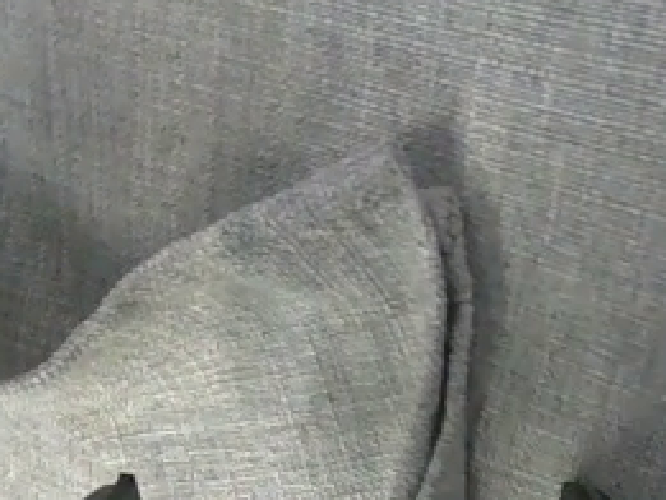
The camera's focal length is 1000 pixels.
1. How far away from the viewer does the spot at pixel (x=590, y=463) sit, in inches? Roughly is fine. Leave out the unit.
6
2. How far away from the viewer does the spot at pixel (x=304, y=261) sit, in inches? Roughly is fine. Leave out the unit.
6
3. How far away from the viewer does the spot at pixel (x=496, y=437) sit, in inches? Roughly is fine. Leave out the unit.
6
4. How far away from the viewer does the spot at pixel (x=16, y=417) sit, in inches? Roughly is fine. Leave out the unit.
9
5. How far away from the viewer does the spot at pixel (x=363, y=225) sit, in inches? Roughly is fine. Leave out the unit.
6
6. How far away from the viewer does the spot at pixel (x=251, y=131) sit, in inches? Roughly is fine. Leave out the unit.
7
